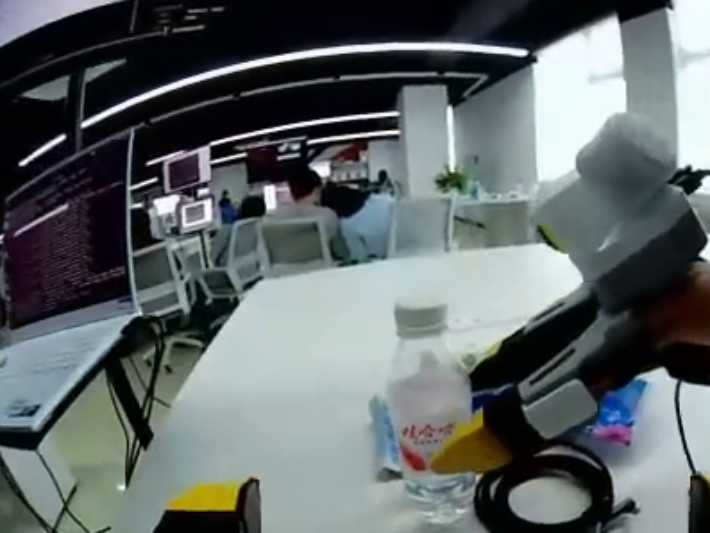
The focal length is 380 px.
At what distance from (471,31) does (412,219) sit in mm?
3106

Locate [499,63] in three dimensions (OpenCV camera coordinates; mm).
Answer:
(1881, -3087, 4758)

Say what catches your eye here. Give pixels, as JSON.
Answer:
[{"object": "clear water bottle", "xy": [430, 414]}, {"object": "coiled black cable", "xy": [548, 499]}]

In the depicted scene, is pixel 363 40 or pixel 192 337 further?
pixel 363 40

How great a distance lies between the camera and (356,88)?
227.61 inches

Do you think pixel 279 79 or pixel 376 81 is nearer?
pixel 279 79

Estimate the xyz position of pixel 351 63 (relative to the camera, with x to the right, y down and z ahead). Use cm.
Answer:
(-22.9, -283.7, 481.5)

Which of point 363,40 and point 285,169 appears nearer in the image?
point 285,169

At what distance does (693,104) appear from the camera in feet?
6.031

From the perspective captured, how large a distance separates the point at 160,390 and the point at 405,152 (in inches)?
188.05

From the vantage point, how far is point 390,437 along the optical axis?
1.135ft

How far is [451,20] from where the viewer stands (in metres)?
3.548

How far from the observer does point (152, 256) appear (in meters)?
2.362

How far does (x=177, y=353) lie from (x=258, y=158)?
71.52 inches

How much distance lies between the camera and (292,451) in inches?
14.38

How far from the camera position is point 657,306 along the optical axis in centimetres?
12.6

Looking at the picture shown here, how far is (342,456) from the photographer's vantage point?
1.126ft

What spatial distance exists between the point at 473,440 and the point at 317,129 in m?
6.774
